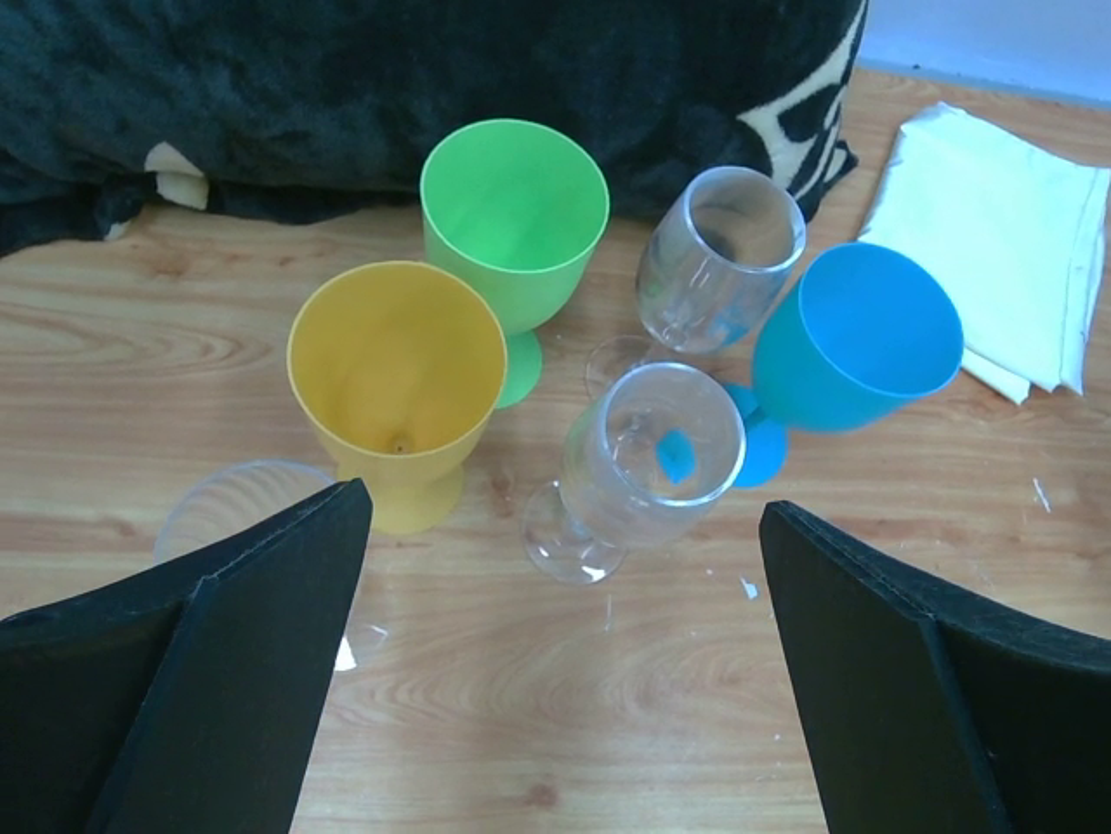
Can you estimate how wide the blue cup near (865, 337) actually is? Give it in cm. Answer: 9.8 cm
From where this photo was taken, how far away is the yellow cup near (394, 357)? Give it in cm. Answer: 32.7 cm
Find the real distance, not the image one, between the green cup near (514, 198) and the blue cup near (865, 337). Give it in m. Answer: 0.198 m
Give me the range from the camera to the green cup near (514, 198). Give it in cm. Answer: 35.2 cm
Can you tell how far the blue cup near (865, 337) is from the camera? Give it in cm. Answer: 35.7 cm
